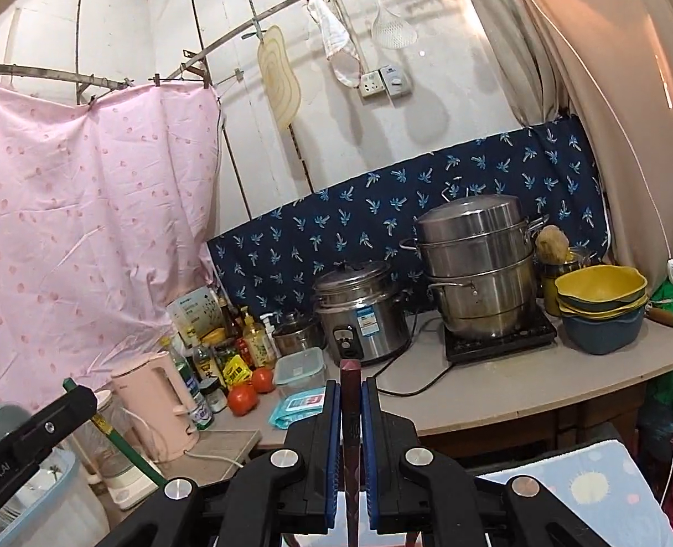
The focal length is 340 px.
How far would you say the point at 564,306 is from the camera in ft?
2.065

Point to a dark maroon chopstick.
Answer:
[351,494]

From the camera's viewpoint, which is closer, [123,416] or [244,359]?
[123,416]

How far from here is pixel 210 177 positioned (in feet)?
4.204

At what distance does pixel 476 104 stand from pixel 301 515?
129.3 cm

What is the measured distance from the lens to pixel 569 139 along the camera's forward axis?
2.775 ft

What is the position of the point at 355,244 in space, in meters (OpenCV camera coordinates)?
(0.064, -0.096, 1.156)

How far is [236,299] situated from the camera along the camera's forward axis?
134.3cm

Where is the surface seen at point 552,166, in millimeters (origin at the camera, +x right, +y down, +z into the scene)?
(661, -349, 877)

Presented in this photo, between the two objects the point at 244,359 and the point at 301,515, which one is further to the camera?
the point at 244,359

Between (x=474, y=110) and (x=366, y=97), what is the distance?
0.392 meters

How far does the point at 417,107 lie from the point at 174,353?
1179 mm

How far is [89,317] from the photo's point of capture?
29.19 inches

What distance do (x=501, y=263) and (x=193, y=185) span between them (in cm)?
108.7

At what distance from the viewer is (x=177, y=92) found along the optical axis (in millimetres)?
1091

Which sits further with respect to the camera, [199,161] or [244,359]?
[199,161]

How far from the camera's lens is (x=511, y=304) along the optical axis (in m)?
0.724

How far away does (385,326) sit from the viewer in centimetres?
91.9
